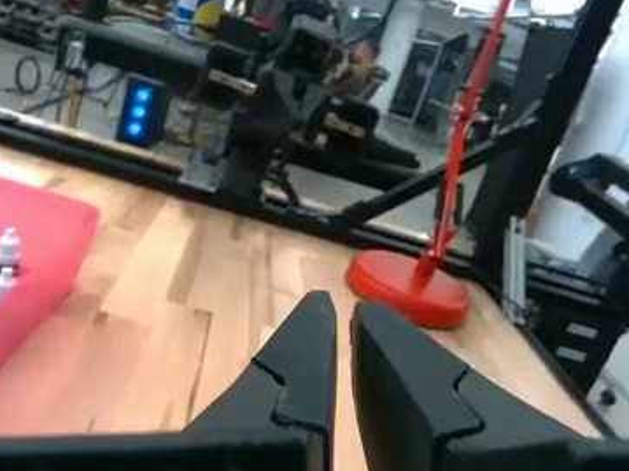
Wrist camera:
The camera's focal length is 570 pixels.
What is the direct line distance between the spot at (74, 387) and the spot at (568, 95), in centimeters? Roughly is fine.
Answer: 64 cm.
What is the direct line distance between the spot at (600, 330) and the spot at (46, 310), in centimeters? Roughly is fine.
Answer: 64 cm.
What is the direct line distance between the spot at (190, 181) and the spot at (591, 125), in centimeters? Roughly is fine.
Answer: 297 cm.
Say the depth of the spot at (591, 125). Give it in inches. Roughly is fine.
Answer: 120 in.
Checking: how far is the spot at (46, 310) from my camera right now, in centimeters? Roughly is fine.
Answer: 34 cm.
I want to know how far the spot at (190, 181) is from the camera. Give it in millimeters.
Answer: 602 mm.
